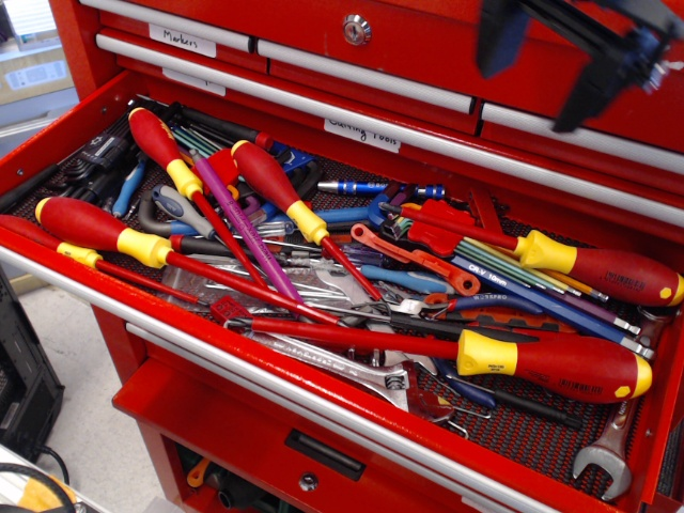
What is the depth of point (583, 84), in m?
0.286
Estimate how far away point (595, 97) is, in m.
0.284
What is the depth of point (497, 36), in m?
0.314
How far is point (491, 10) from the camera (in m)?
0.306
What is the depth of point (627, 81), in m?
0.279
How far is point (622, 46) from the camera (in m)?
0.271
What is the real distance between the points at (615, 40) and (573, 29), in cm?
1.8
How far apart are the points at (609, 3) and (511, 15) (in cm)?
5.4
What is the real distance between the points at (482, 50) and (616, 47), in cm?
7.0
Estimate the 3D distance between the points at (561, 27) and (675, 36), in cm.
5.2
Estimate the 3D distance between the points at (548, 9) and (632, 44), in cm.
4.3
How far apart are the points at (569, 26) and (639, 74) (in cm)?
3.9
